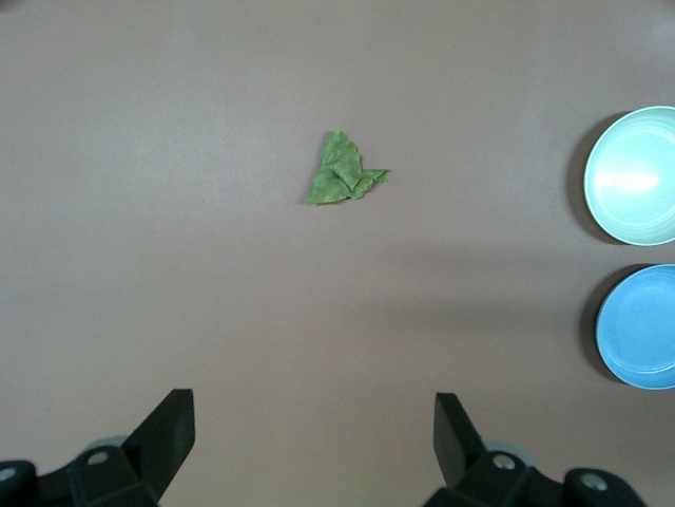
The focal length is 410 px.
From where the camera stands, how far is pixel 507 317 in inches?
24.92

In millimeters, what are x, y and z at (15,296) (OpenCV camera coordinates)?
(-503, 59, 626)

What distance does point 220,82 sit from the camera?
0.591 m

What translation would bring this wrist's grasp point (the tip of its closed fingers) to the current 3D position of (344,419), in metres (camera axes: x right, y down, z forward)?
(0.016, 0.195, 0.484)

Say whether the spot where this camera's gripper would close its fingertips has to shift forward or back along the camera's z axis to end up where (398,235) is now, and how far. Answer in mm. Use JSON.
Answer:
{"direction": "forward", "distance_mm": 454}

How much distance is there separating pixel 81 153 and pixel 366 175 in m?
0.424

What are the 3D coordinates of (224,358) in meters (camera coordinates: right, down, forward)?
(-0.182, 0.157, 0.638)

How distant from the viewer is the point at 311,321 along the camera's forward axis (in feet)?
2.073

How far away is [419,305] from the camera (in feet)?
2.067

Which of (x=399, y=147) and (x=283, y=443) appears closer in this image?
(x=399, y=147)

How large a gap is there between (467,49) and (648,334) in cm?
50.7

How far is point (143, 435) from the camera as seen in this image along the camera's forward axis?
4.73 inches

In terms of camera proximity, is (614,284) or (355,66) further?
(614,284)

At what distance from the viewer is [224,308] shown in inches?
24.79

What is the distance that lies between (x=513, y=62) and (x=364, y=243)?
34.0 cm

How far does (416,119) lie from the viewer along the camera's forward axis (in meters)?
0.599

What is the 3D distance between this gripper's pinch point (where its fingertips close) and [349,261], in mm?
462

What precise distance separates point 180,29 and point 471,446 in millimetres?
660

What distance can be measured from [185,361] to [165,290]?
116 mm

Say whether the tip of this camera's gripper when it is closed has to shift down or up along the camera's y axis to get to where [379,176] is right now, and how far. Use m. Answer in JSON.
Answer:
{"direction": "up", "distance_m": 0.181}

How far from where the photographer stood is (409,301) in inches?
24.77

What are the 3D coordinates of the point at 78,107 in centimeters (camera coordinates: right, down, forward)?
(-38.5, -22.1, 59.4)

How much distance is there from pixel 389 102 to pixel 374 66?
0.185 ft

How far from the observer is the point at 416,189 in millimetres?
611

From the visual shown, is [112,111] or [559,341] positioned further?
[559,341]
